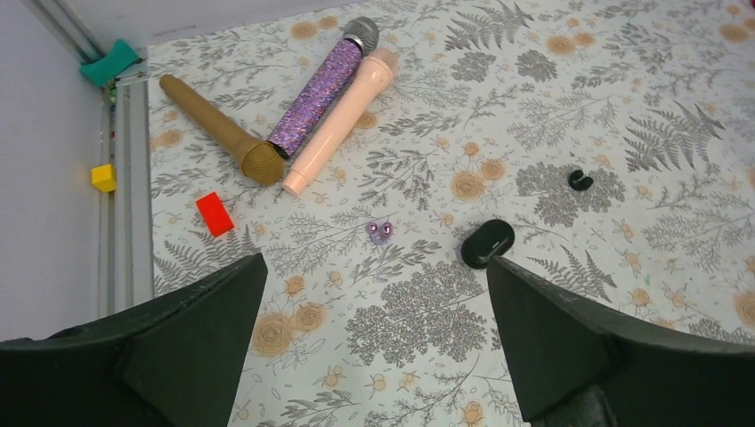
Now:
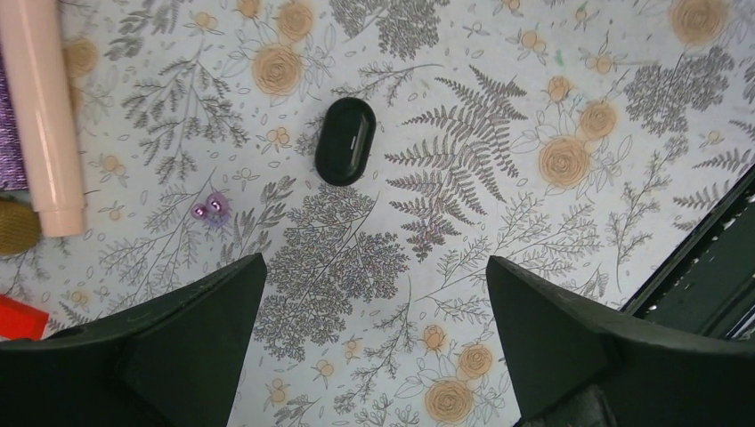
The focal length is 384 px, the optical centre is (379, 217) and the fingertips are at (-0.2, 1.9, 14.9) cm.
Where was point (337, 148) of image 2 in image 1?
[484, 241]
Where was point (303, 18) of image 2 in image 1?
[497, 171]
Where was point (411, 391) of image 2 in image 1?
out of view
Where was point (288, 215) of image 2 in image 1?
[423, 265]
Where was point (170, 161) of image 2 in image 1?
[373, 193]
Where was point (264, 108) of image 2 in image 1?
[447, 200]
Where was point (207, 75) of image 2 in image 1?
[426, 166]
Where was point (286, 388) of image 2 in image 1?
[341, 378]
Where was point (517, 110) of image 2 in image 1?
[606, 294]
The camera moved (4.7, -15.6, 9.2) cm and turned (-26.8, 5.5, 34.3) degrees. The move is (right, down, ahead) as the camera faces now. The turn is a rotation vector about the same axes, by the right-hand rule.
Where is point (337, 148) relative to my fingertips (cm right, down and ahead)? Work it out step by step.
Match in image 1: (484, 241)
Lens distortion: small
Corrected for the turn = (484, 241) rotated by (26.8, -5.5, -34.3) degrees = (395, 3)
Disparity in y = 3 - 148 = -145 px
Pixels from centre = 3 - 217 = -214 px
Depth = (focal length * move down - pixels from centre * move ahead) / disparity = (384 * (-15.6) - (-214) * 9.2) / (-145) = (-5990.4 - (-1968.8)) / (-145) = -4021.6 / (-145) = 27.7 cm
Right of the camera = (x - centre x) * depth / focal length = (337 - 379) * 27.7 / 384 = -3.0 cm
Down from the camera = (y - centre y) * depth / focal length = (148 - 217) * 27.7 / 384 = -5.0 cm
Offset = (right, down, depth) - fingertips = (-3.0, -5.0, 27.7) - (-0.2, 1.9, 14.9) = (-2.8, -6.9, 12.8) cm
Between the fingers? no
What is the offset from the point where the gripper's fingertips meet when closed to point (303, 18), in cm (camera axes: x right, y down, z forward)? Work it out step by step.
Match in image 1: (497, 171)
Lens distortion: small
Corrected for the turn = (497, 171) rotated by (26.8, -5.5, -34.3) degrees = (365, -89)
Disparity in y = -89 - 18 = -107 px
Pixels from centre = -89 - 217 = -306 px
Depth = (focal length * move down - pixels from centre * move ahead) / disparity = (384 * (-15.6) - (-306) * 9.2) / (-107) = (-5990.4 - (-2815.2)) / (-107) = -3175.2 / (-107) = 29.7 cm
Right of the camera: about -5.9 cm
Down from the camera: about -15.6 cm
Offset = (right, down, depth) - fingertips = (-5.9, -15.6, 29.7) - (-0.2, 1.9, 14.9) = (-5.7, -17.5, 14.8) cm
Between the fingers? no
